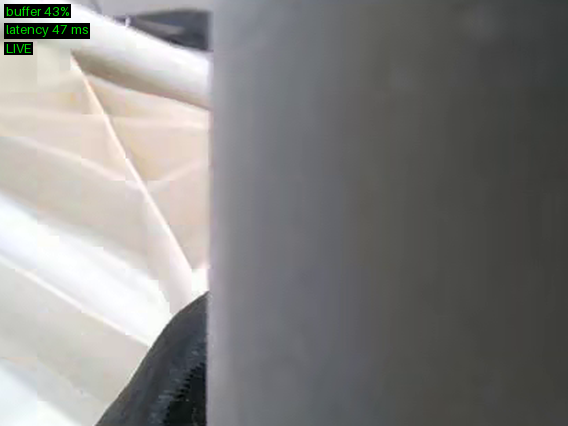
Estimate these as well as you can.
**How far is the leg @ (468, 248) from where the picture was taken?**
4.9 cm

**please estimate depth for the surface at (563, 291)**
5.0 cm

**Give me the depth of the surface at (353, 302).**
5.3 cm

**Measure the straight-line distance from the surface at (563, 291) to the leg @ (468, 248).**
1.0 cm

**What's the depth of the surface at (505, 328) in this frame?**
5.1 cm

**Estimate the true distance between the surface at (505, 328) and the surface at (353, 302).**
1.4 cm

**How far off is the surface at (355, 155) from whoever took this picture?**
4.9 cm

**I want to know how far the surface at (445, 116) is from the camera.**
4.6 cm

